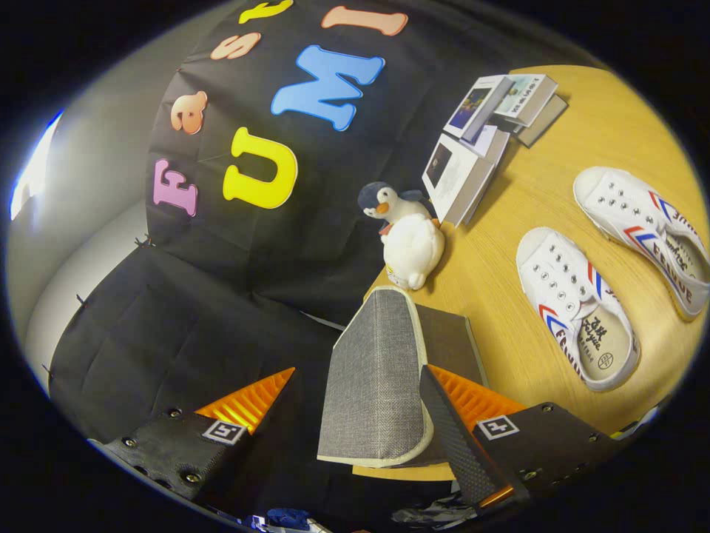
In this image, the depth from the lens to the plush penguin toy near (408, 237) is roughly 51.3 centimeters.
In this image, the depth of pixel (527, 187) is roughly 31.8 centimeters.
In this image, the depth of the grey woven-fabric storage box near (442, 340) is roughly 28.7 centimeters.
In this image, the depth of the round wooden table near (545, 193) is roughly 27.7 centimeters.
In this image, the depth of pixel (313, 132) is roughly 67.7 centimeters.
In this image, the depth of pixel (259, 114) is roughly 62.8 centimeters.
